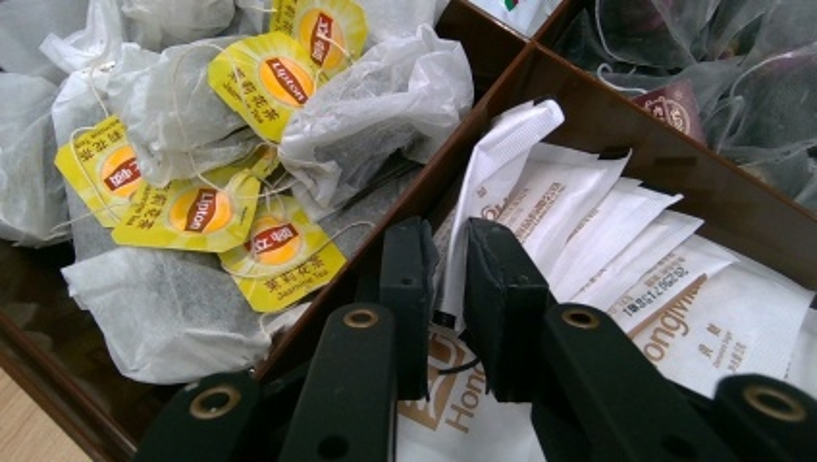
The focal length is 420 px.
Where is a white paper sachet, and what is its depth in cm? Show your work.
Pixel: (631, 206)
Opposite edges: (587, 213), (620, 249)
Span in the image = √((620 - 587)² + (249 - 213)²) = 49 px
Actual span ≈ 1.2 cm
Distance from the camera = focal length · actual span / span in the image = 420 · 1.2 / 49 = 10.3 cm
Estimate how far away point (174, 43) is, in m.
0.110
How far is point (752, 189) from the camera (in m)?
0.100
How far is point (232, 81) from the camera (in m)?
0.105
